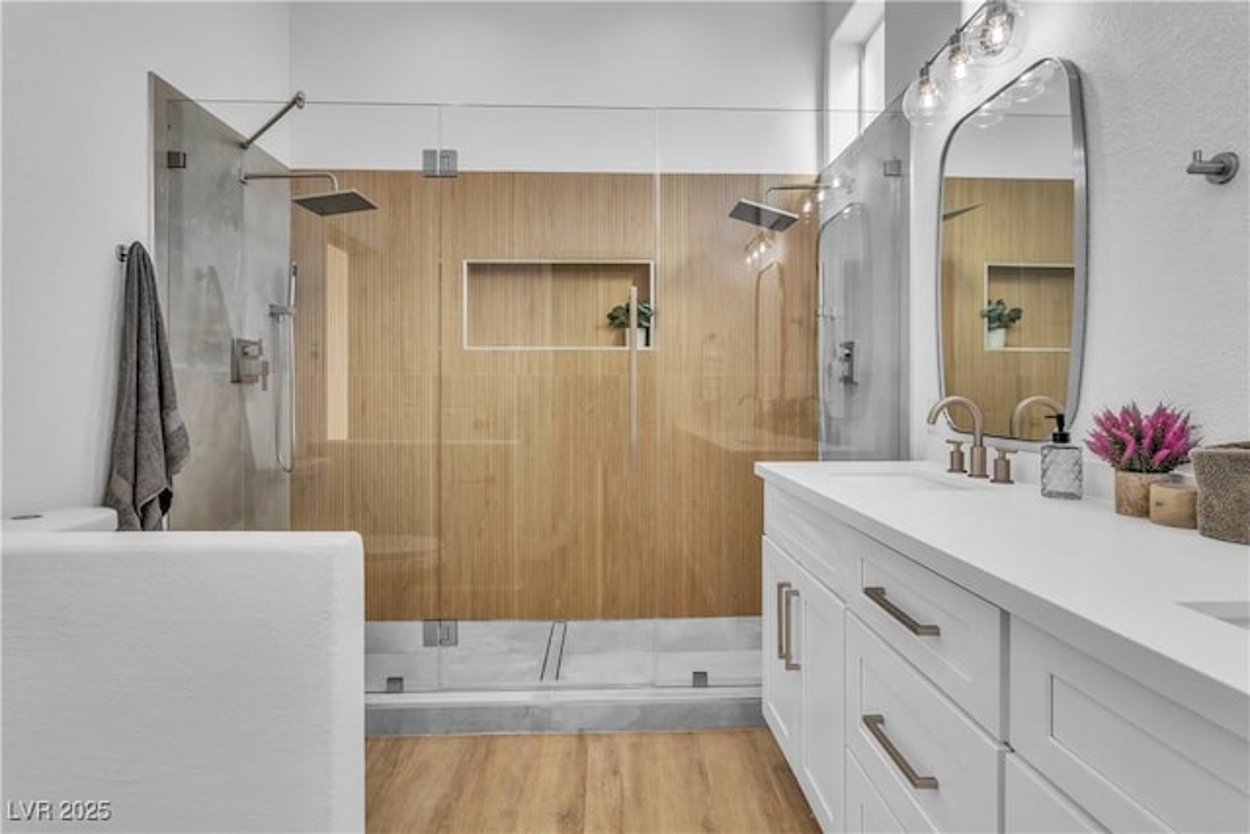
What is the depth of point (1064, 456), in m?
1.45
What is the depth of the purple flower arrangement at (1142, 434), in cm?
123.8
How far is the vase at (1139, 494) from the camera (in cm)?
124.0
